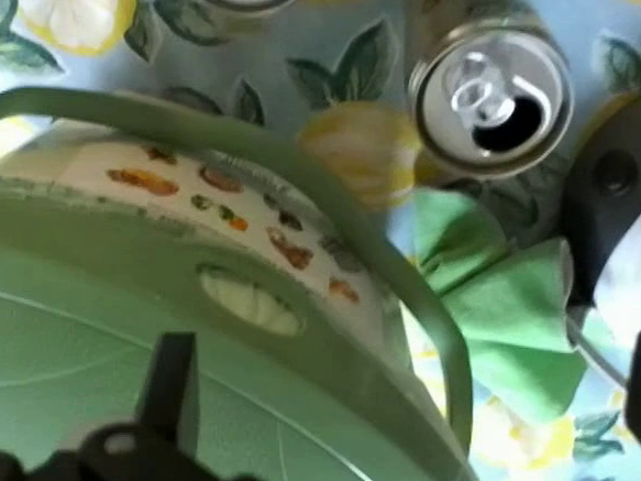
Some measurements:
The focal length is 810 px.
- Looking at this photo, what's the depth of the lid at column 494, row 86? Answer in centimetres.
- 27.0 cm
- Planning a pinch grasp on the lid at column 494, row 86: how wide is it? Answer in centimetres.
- 5.1 cm
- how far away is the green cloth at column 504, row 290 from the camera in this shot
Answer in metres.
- 0.440 m
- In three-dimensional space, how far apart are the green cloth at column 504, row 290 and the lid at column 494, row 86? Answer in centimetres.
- 19.3 cm
